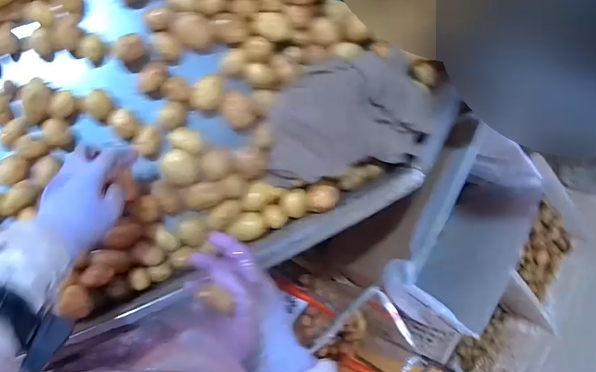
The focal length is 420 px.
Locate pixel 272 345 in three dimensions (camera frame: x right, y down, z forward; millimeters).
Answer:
(-21, 162, 403)

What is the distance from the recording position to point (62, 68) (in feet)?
1.589

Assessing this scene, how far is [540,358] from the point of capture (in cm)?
134.0

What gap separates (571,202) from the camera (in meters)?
1.247

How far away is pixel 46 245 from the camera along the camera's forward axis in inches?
13.07

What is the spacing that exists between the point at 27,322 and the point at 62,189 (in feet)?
0.525

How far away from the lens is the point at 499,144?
87.2cm

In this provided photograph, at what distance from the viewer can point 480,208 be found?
1.152 metres

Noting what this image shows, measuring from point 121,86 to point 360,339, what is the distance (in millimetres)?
843

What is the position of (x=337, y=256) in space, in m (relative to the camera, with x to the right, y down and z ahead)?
(0.103, 0.175, 1.037)

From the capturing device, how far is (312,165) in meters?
0.536

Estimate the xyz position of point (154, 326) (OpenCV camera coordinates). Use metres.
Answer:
(-0.224, 0.229, 0.617)

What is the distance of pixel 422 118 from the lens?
597 millimetres

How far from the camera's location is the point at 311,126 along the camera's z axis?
1.661ft
